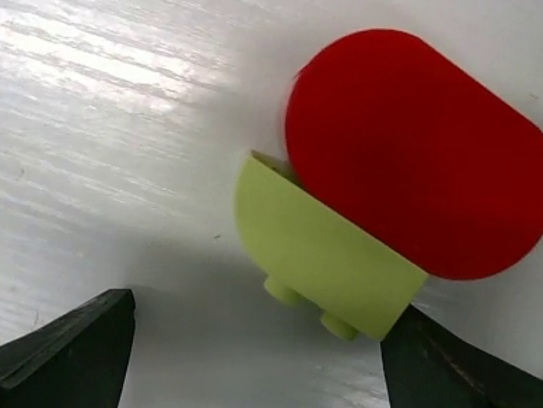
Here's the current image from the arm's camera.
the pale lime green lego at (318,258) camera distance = 5 in.
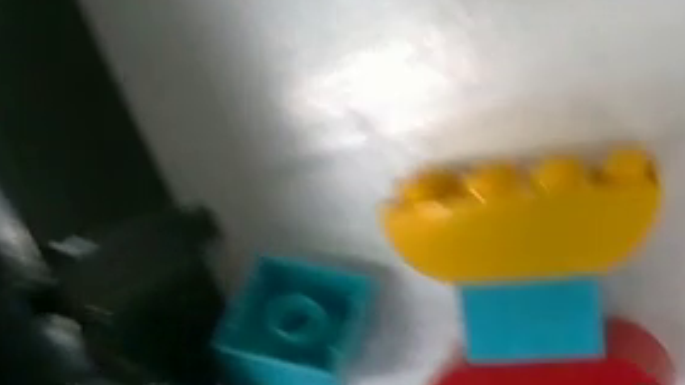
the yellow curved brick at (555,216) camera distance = 8 in.
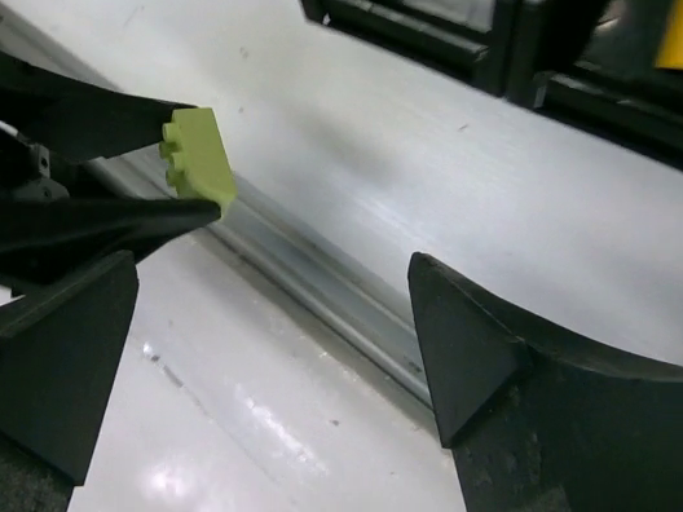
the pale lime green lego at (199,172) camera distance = 9 in.
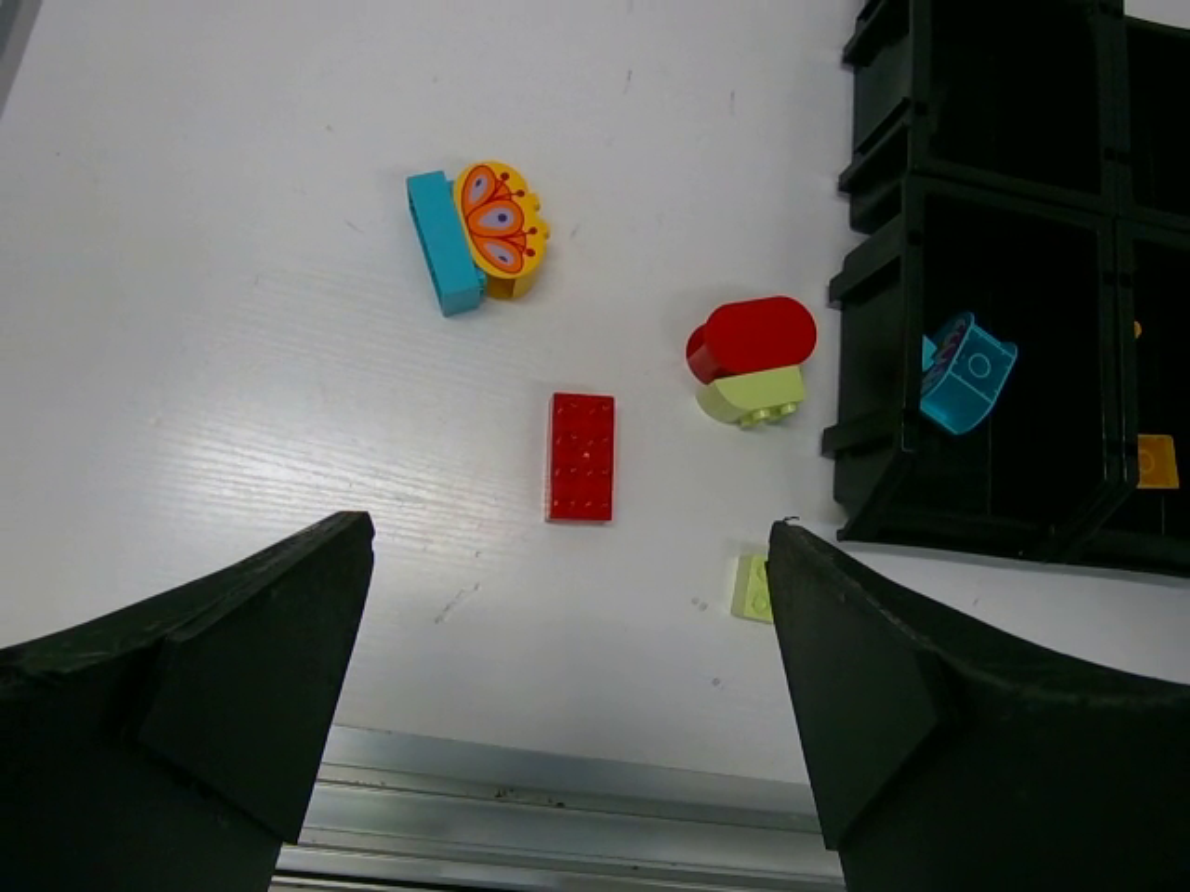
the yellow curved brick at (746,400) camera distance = 15 in.
